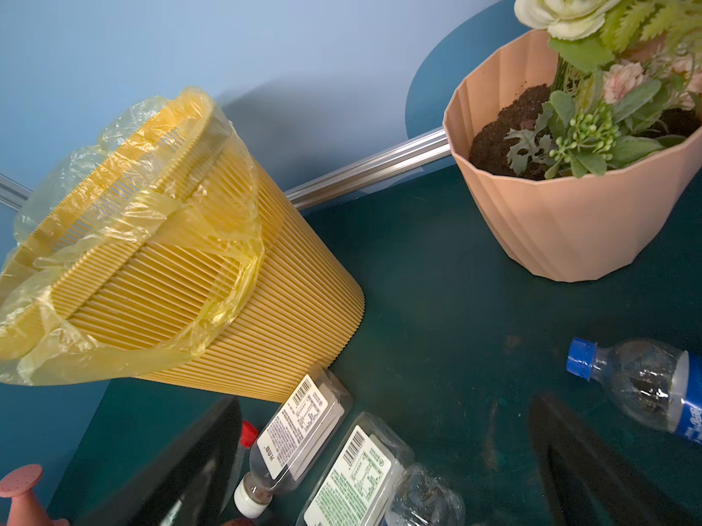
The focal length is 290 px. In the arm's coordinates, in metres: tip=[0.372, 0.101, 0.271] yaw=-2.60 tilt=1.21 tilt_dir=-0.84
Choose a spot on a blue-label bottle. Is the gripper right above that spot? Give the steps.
Blue-label bottle: pixel (699, 400)
Where the gripper would land: (499, 467)
Offset right in the image: about 0.145 m
Offset up in the image: about 0.025 m
Image right, in the arm's axes = (cos(yaw), sin(yaw)) = (cos(-2.60), sin(-2.60)) = (-0.857, -0.516)
Image up, in the arm's axes = (-sin(yaw), cos(yaw)) = (0.516, -0.857)
Move = offset right * image right + offset up * image up = 0.145 * (-0.857, -0.516) + 0.025 * (0.516, -0.857) = (-0.111, -0.096) m
Target = tip + move = (0.372, 0.101) + (-0.111, -0.096) = (0.261, 0.005) m
Length of the move = sqrt((-0.111)^2 + (-0.096)^2) = 0.147 m
Lined up (within 0.02 m)? 0.147 >= 0.02, so no
